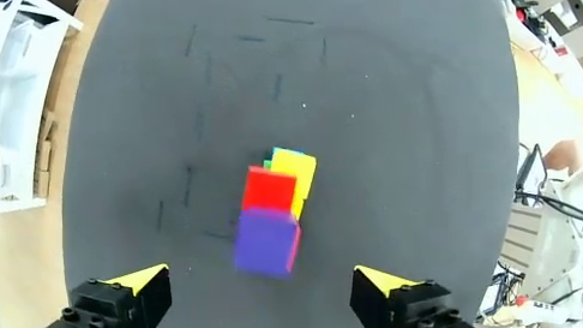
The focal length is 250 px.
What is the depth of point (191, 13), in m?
0.273
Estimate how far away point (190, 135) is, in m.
0.278
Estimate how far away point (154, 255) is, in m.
0.289
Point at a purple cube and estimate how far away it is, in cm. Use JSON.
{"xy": [268, 232], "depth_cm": 15.3}
